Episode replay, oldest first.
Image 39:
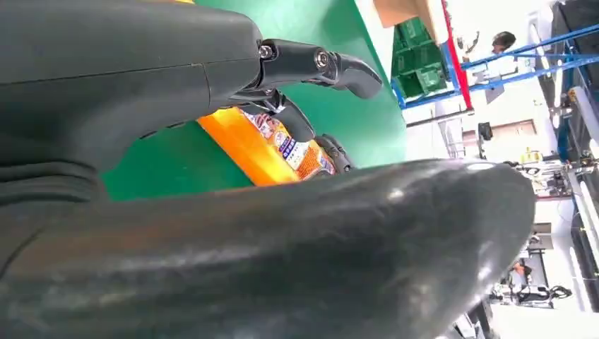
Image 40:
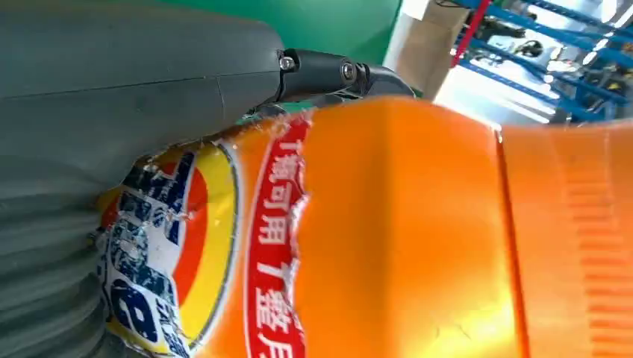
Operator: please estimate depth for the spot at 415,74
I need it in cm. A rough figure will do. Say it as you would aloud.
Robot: one hundred seven centimetres
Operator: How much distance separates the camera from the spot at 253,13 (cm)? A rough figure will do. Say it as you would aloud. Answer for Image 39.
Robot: forty-four centimetres
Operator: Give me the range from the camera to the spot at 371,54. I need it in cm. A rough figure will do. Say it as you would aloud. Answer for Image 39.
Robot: eighty-three centimetres
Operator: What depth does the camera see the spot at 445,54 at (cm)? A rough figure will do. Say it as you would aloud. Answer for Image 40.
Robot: ninety-seven centimetres
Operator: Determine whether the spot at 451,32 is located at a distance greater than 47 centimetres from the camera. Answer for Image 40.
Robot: yep
